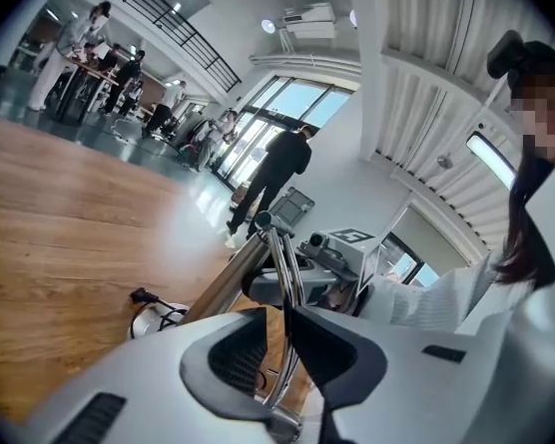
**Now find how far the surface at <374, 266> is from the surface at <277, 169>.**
6.3 ft

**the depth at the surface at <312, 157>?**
10.2 ft

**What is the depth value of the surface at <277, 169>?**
6.4 ft

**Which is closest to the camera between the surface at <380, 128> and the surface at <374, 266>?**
the surface at <374, 266>

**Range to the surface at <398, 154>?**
6.8 ft

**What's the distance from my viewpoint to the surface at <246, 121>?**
15.3 ft

